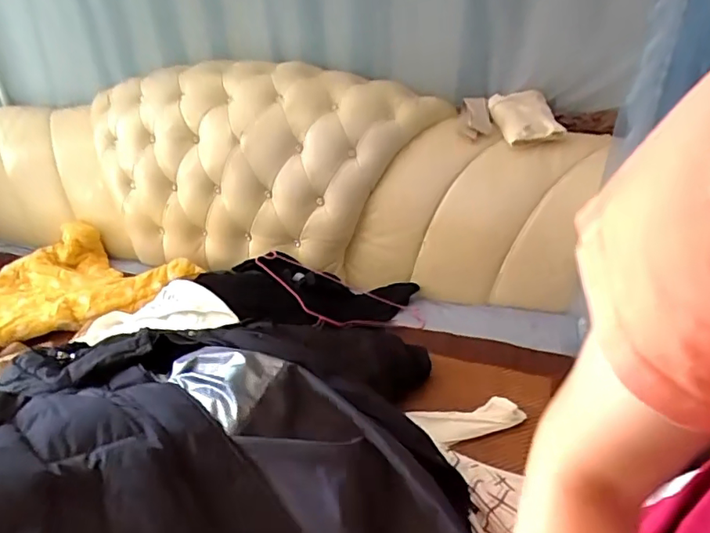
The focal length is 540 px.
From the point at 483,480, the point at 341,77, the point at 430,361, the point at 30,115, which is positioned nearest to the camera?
the point at 483,480

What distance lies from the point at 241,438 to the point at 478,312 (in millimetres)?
724

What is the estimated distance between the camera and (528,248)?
114.9 centimetres

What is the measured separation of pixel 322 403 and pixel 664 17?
28.50 inches

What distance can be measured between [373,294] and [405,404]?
33.0 cm

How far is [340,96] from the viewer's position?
116.5 centimetres

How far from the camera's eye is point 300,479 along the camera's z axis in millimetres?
550

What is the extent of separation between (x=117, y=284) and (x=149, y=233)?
0.147 meters

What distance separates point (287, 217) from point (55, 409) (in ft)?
2.398

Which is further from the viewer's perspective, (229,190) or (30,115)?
(30,115)

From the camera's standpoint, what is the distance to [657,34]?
2.606ft

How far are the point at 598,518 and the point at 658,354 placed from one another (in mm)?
118

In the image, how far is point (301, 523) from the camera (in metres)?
0.520

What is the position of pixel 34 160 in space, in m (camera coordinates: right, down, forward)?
(-0.817, -0.270, 1.378)

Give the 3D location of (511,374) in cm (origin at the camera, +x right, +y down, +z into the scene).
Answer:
(29.8, 20.5, 103.4)

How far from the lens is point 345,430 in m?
0.598

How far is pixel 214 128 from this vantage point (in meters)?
1.117

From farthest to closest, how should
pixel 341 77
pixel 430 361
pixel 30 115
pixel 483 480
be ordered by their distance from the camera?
1. pixel 30 115
2. pixel 341 77
3. pixel 430 361
4. pixel 483 480

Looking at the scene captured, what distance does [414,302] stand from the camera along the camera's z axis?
122.2 cm

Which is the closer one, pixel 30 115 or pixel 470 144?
pixel 470 144

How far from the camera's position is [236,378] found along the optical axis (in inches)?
24.95

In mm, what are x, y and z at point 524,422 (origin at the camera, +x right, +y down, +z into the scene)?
(296, 273, 951)

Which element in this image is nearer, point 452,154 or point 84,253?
point 452,154
